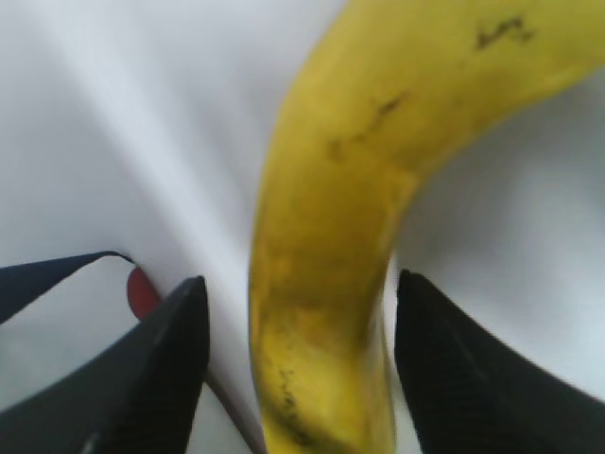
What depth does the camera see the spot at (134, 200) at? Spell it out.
Eighteen centimetres.
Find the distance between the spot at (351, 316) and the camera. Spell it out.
Ten centimetres.
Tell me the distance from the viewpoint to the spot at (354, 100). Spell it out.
Eight centimetres.
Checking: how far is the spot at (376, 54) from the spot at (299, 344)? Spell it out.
Seven centimetres.
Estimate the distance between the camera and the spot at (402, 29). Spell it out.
Eight centimetres.
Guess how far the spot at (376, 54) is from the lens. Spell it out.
Eight centimetres.
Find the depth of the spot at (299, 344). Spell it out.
Eleven centimetres.
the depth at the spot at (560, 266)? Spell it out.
Eleven centimetres.
